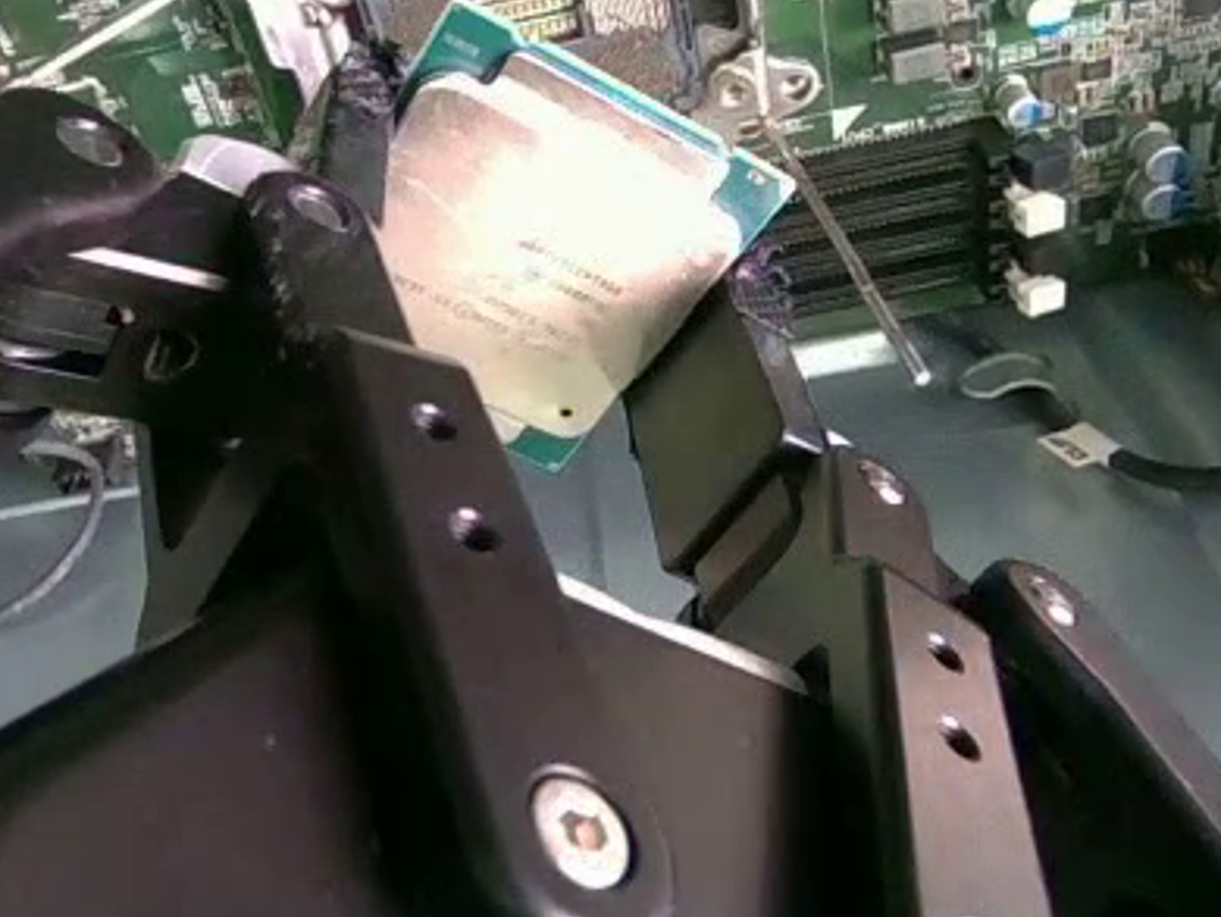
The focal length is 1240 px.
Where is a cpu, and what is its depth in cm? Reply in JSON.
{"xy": [571, 230], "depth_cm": 14.3}
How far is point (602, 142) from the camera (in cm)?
13.8
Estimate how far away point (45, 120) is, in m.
0.104
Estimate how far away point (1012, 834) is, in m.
0.079
